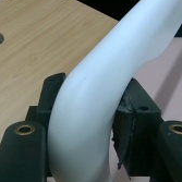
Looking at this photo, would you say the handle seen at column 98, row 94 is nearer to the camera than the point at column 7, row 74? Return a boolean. True
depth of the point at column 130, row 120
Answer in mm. 86
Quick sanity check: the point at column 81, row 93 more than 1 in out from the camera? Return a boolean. True
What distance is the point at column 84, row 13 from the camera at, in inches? 22.4
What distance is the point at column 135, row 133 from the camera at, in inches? 3.4
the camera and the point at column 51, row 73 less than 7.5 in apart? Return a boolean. False
